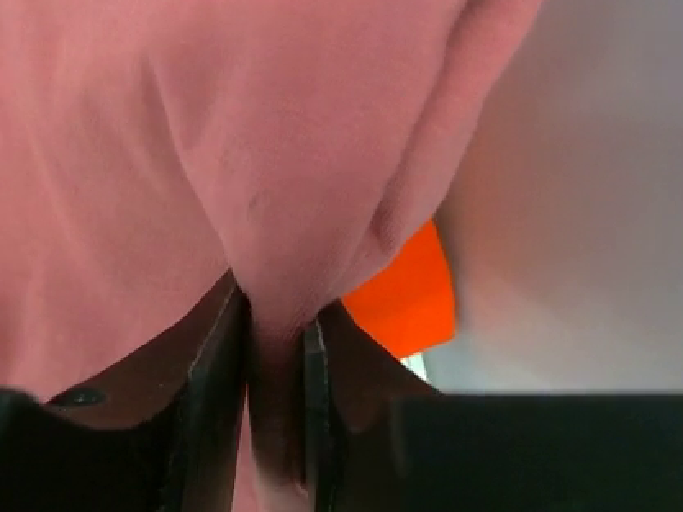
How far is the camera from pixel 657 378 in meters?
0.18

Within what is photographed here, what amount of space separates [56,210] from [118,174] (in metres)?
0.03

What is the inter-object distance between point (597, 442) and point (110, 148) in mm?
174

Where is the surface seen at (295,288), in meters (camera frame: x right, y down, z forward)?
(-0.009, 0.006, 0.120)

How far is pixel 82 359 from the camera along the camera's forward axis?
0.19 metres

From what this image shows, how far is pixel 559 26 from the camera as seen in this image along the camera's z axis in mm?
175

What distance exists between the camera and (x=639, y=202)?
166 mm

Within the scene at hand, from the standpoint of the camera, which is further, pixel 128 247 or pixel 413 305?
pixel 413 305

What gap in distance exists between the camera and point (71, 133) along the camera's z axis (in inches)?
7.37

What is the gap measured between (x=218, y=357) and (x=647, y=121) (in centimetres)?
12.1

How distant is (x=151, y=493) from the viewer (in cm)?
5.4

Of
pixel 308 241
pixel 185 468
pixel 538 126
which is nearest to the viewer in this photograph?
pixel 185 468

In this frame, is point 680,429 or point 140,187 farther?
point 140,187

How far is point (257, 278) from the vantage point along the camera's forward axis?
0.12 meters

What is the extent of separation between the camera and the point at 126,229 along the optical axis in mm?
184

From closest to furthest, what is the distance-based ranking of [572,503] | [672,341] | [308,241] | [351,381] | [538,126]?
1. [572,503]
2. [351,381]
3. [308,241]
4. [672,341]
5. [538,126]

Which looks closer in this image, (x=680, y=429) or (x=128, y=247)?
(x=680, y=429)

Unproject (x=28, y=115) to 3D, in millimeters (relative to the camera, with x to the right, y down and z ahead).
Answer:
(-99, -44, 193)

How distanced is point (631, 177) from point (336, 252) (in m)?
0.09

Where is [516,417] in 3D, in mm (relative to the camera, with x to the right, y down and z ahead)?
(9, 9, 36)

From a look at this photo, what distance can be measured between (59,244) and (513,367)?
0.552ft

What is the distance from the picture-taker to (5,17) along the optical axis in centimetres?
19.4

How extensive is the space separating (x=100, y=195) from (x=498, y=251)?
0.14 m
